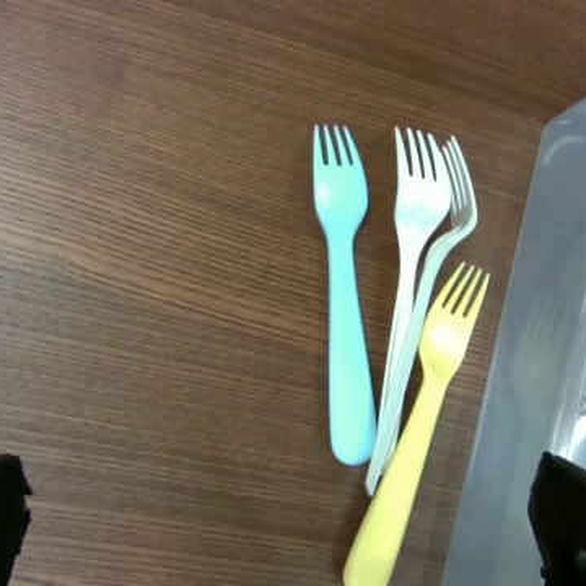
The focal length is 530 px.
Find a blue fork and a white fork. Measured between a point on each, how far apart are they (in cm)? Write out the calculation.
Blue fork: pixel (339, 179), depth ≈ 24.3 cm
White fork: pixel (459, 196), depth ≈ 25.1 cm
Gap in the image plane ≈ 5.8 cm
Depth gap = 25.1 - 24.3 = 0.8 cm
Total distance = sqrt(gap in the image plane^2 + depth gap^2) = sqrt(5.8^2 + 0.8^2) = 5.9 cm
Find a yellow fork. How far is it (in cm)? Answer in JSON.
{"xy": [454, 306], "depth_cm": 25.8}
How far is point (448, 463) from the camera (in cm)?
25.5
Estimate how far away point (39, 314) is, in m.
0.220
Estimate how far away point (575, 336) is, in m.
0.277
